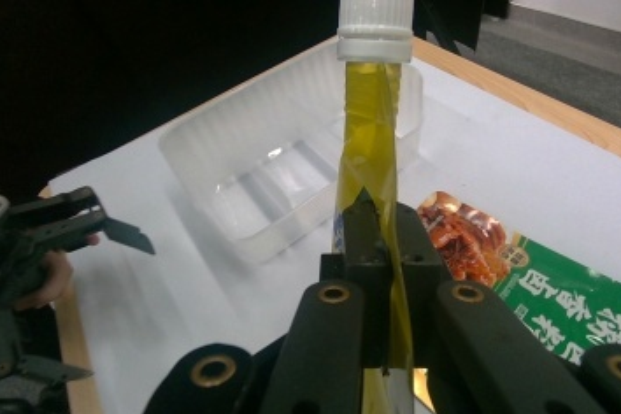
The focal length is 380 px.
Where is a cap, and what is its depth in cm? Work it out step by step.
Position in the image: (372, 27)
Edge pixels: (337, 29), (411, 32)
Size in pixels = sqrt((411 - 337)^2 + (32 - 29)^2) = 74 px
Actual size ≈ 2.0 cm
Distance = focal length * actual size / size in pixels = 380 * 2.0 / 74 = 10.3 cm
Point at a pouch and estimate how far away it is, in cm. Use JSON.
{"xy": [371, 142], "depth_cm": 11.2}
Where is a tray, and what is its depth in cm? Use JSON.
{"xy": [272, 176], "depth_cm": 43.3}
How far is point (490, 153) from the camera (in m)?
0.399
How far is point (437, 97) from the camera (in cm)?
47.3
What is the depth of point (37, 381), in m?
0.242
